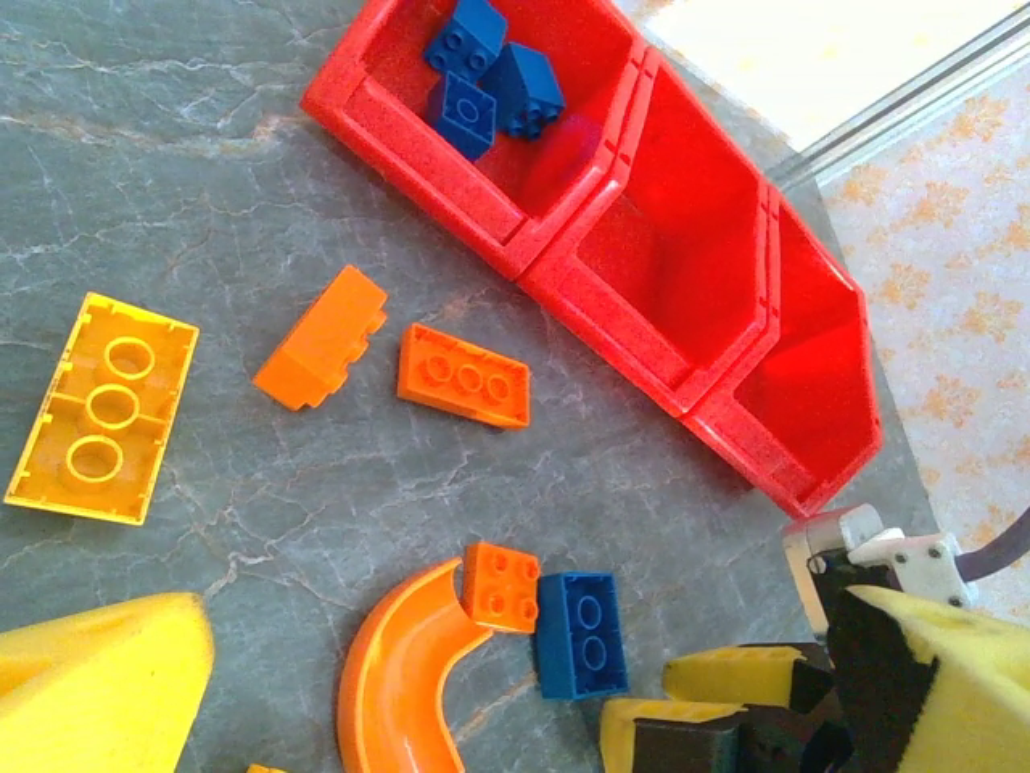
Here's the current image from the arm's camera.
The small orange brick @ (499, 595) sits 10 inches from the camera.
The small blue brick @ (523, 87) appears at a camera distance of 14 inches.
